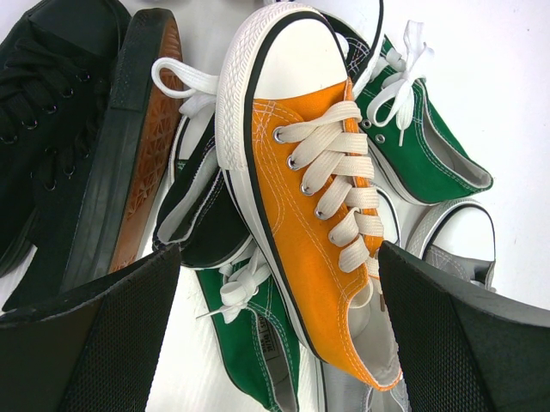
Input: With depth measured from the camera, does `depth(the green shoe seen at x=421, y=156) < depth(the orange shoe seen at x=290, y=146)` hold?
Output: no
Input: If something is placed just left of the orange shoe seen at x=290, y=146 in the picture, is it on the side of the orange shoe seen at x=290, y=146 that faces the green shoe seen at x=421, y=156?
Output: no
Input: Under the convention that brightness falls off with distance from the lens in a depth image, which object shows up more brightly, the orange shoe seen at x=290, y=146 or the green shoe seen at x=421, y=156?
Output: the orange shoe
Input: Is the green shoe seen at x=421, y=156 the wrong answer to 'which is more to the left in this image, the green shoe seen at x=421, y=156 or the black shoe seen at x=96, y=186?'
Output: yes
Input: A gripper sweeps horizontally across the image from the left edge to the right edge. Which does it pass first, the black shoe seen at x=96, y=186 or the orange shoe seen at x=290, y=146?
Output: the black shoe
